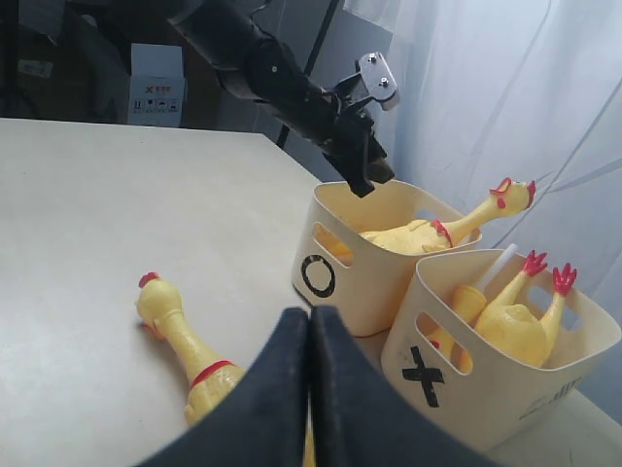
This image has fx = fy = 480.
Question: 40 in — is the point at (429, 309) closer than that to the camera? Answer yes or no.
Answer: Yes.

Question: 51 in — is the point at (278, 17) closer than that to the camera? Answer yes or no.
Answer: No.

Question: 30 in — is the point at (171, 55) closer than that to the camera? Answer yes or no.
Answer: No.

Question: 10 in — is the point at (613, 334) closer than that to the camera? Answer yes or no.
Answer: No.

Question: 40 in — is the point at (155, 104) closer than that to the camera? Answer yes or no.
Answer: No.

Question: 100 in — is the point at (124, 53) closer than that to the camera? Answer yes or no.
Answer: Yes.

